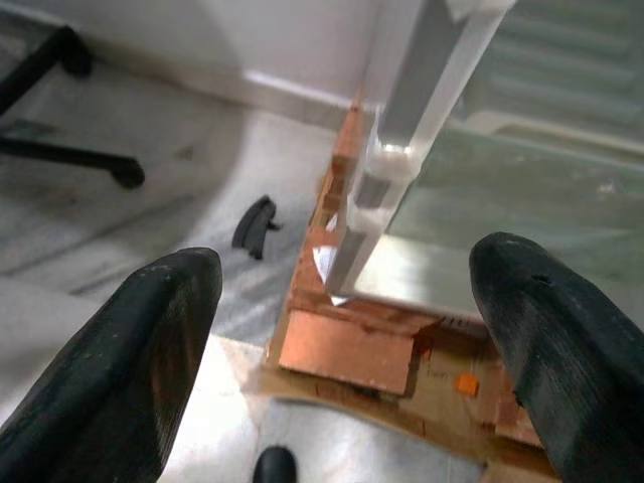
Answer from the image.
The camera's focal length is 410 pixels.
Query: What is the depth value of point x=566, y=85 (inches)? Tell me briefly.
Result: Measured from the camera, point x=566, y=85 is 12.1 in away.
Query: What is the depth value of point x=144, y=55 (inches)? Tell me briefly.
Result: Measured from the camera, point x=144, y=55 is 33.4 in away.
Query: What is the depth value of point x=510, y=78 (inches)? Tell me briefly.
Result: Measured from the camera, point x=510, y=78 is 12.0 in away.
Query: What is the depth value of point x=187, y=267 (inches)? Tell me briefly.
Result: Measured from the camera, point x=187, y=267 is 3.2 in away.
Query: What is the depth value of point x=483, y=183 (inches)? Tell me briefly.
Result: Measured from the camera, point x=483, y=183 is 15.2 in away.
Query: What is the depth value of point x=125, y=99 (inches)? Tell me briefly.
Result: Measured from the camera, point x=125, y=99 is 34.6 in away.
